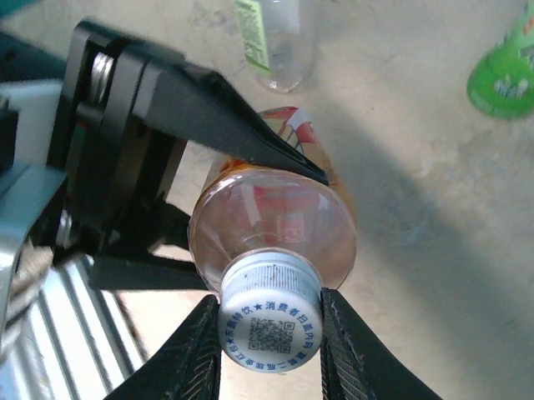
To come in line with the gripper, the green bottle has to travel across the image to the left.
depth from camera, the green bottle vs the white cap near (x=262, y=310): farther
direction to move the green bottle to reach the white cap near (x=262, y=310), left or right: left
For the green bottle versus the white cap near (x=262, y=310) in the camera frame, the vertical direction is up.
